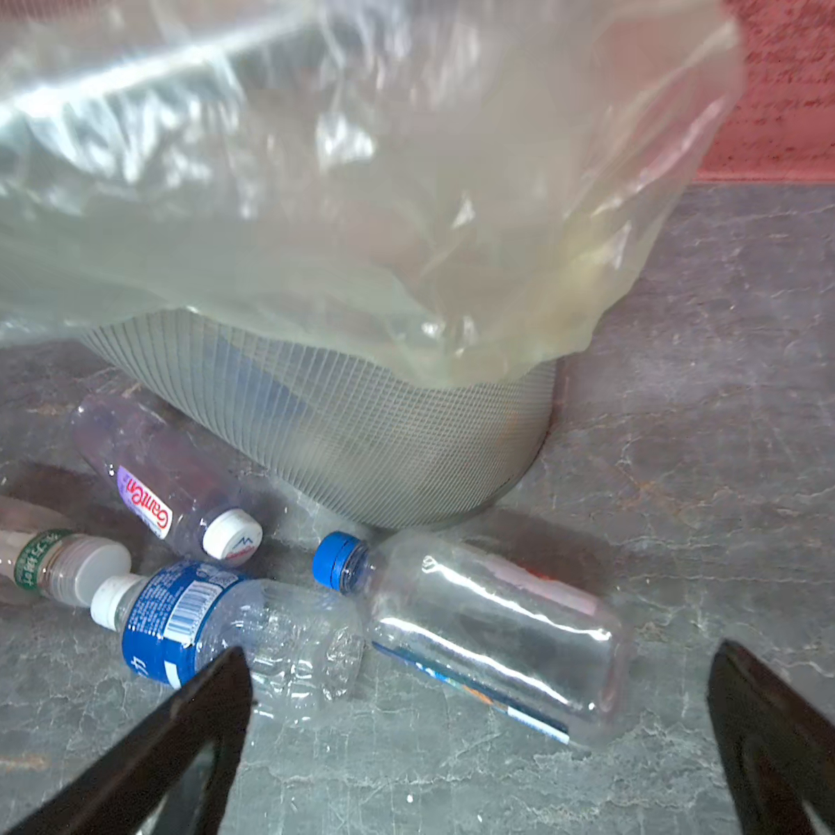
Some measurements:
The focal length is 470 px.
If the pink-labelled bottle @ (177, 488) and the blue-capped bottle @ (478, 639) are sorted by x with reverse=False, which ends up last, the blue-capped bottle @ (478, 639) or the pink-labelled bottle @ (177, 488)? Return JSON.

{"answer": "the blue-capped bottle"}

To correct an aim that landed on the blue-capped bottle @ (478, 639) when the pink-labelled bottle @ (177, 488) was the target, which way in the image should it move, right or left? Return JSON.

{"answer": "left"}

